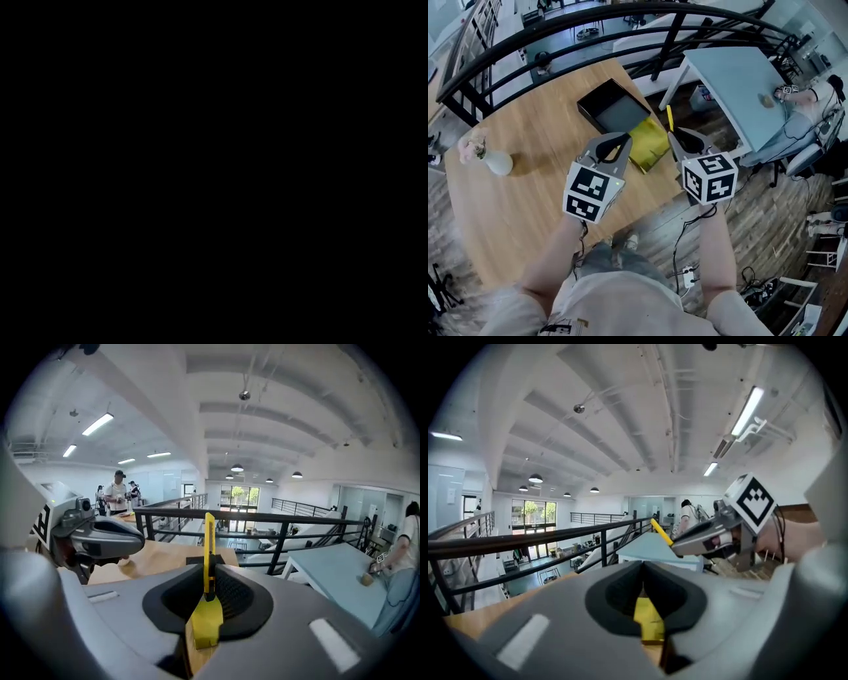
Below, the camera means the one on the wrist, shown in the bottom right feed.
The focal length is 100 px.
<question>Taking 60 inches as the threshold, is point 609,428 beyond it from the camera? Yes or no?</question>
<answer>Yes.</answer>
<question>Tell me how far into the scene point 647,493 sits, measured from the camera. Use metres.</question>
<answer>5.516 metres.</answer>
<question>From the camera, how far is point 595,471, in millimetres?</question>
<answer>5154 millimetres.</answer>
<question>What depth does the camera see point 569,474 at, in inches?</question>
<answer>198.6 inches.</answer>
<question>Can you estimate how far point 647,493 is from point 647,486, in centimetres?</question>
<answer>37.8 centimetres.</answer>
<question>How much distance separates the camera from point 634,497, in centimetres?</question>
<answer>605.7 centimetres.</answer>
